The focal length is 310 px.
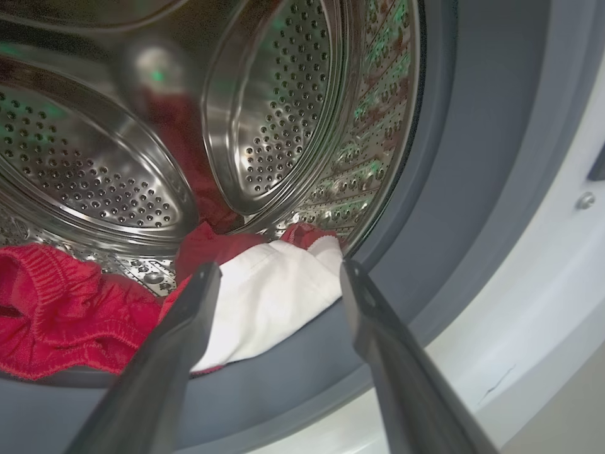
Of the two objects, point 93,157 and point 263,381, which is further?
point 93,157

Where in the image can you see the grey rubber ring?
[462,158]

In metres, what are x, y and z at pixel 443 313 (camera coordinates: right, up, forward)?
(0.062, -0.038, 0.143)

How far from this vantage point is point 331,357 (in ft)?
0.585

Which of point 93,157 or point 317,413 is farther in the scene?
point 93,157

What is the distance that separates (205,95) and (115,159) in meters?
0.140

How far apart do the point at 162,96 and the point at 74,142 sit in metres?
0.120

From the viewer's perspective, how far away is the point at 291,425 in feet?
0.548

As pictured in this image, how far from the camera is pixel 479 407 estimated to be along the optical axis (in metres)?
0.172

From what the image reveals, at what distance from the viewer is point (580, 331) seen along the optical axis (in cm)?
15.2

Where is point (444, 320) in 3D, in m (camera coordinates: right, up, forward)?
(0.064, -0.042, 0.145)

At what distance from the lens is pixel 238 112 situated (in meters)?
0.353

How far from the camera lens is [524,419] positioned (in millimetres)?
176

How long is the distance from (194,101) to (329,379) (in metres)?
0.318

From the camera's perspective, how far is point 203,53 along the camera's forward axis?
1.033 ft

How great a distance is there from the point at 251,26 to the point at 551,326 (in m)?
0.337

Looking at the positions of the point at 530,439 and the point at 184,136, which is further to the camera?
the point at 184,136

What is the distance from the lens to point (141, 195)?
37.7 cm

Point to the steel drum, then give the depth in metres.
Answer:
(84, 158), 0.342 metres
